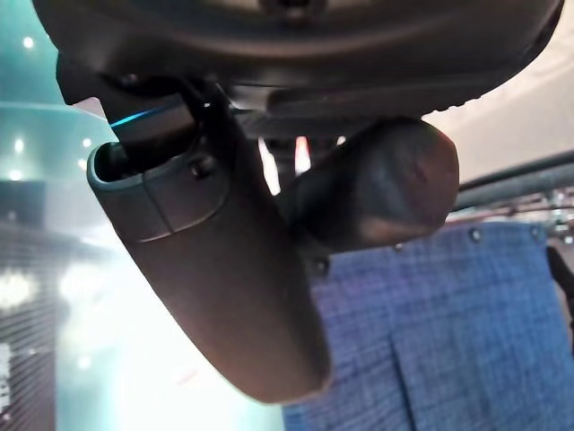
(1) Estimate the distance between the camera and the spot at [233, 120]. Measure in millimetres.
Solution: 61 mm
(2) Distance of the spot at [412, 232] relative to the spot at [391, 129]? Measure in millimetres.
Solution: 26 mm
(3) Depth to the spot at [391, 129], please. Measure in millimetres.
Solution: 65 mm
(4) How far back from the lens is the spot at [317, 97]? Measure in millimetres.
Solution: 55 mm
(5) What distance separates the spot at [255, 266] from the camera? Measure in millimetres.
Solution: 64 mm
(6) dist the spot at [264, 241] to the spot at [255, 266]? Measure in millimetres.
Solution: 6 mm
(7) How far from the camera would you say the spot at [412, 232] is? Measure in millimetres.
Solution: 68 mm
